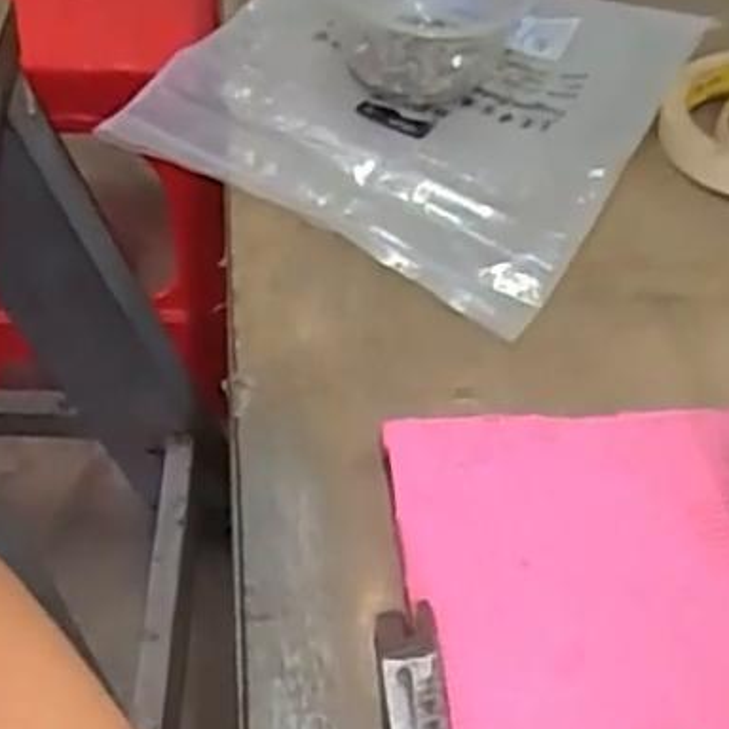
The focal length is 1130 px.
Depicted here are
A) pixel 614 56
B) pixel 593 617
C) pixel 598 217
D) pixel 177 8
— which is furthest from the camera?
pixel 177 8

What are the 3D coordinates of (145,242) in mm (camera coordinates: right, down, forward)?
(-280, -157, 1444)

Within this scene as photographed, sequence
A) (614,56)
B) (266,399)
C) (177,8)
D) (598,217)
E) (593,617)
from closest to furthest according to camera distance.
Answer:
(593,617) → (266,399) → (598,217) → (614,56) → (177,8)

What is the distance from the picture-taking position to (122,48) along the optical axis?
3.710 feet

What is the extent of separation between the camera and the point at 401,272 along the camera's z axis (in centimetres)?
50.9

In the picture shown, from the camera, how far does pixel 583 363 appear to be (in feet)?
1.656

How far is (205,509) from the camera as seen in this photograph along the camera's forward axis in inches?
45.43

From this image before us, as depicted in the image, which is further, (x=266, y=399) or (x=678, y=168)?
(x=678, y=168)

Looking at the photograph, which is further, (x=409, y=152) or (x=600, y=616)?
(x=409, y=152)

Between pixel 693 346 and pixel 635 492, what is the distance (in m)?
0.109

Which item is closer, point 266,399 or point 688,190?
point 266,399

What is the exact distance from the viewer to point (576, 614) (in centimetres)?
40.6

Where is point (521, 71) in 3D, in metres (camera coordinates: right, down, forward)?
(0.086, -0.162, 0.610)

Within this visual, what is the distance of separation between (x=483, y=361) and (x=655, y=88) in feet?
0.626

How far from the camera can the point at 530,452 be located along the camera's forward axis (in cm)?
44.8

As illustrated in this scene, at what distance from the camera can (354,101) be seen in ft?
1.913

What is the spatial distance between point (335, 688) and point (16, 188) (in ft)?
1.734

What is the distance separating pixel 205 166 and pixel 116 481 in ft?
2.244

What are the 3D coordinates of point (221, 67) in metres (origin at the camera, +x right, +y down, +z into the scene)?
(-0.076, -0.157, 0.587)

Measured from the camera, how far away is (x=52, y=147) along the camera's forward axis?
0.793 m

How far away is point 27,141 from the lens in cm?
77.2

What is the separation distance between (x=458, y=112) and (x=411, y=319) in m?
0.144

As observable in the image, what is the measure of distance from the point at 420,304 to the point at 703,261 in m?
0.147
